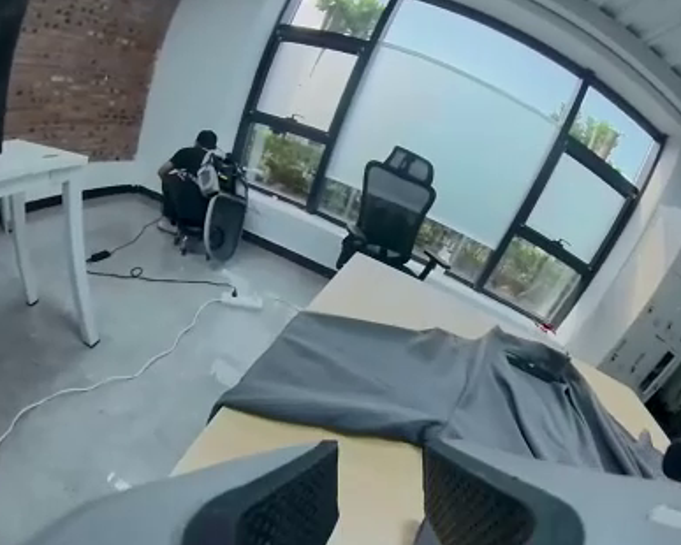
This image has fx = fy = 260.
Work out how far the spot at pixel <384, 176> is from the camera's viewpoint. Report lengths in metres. 1.610 metres
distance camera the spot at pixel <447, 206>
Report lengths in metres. 2.121 metres
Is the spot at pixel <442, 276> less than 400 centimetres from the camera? yes
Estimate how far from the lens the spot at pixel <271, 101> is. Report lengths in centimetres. 226.5 centimetres
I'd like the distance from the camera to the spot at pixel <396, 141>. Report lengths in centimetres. 209.3 centimetres
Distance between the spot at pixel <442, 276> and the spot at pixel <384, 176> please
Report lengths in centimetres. 101.4 centimetres
